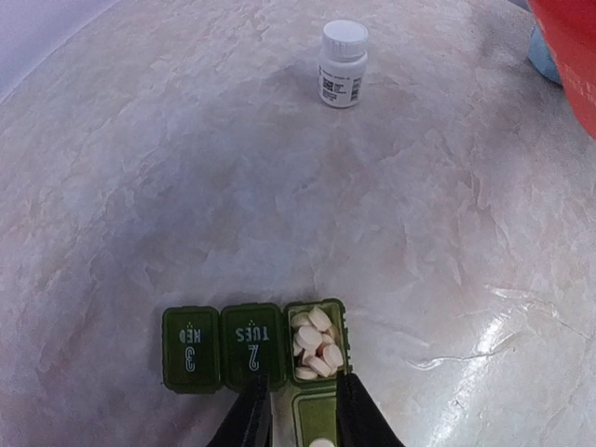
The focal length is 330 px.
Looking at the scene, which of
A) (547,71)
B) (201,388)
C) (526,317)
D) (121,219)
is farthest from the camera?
(547,71)

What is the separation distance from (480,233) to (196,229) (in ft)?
0.579

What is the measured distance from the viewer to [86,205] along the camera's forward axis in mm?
201

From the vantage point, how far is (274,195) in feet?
0.656

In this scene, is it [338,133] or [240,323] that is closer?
[240,323]

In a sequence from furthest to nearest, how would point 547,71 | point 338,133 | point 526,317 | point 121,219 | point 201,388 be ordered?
1. point 547,71
2. point 338,133
3. point 121,219
4. point 526,317
5. point 201,388

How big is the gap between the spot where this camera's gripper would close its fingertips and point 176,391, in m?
0.074

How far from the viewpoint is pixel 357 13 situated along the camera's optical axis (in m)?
0.289

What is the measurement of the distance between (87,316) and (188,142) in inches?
5.35

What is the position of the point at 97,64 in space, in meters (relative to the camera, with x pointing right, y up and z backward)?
(-0.213, 0.168, -0.273)

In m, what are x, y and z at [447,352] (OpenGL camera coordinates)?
(0.081, -0.070, -0.158)

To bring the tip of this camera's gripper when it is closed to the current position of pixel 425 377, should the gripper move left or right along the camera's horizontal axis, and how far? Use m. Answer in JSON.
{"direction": "right", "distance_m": 0.065}

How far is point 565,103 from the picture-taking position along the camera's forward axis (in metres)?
0.240

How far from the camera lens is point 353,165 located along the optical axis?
0.208 metres

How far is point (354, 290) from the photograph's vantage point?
17.4 centimetres

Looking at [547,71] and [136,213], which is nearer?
[136,213]

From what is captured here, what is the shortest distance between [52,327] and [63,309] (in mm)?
15

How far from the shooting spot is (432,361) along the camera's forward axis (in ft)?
0.512

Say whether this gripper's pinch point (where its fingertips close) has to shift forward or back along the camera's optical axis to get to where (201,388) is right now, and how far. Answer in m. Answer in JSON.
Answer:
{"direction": "forward", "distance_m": 0.037}

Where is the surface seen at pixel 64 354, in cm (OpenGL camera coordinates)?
(-14.6, -8.1, -15.8)

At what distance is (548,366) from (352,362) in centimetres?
12.6

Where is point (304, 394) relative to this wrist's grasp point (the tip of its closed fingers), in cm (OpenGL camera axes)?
(0.1, -2.6, -4.1)

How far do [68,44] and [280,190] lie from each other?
36.5 cm

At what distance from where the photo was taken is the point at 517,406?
140mm

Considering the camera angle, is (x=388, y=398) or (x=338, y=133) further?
(x=338, y=133)

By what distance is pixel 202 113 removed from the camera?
0.231 m

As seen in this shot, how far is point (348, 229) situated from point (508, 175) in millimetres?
130
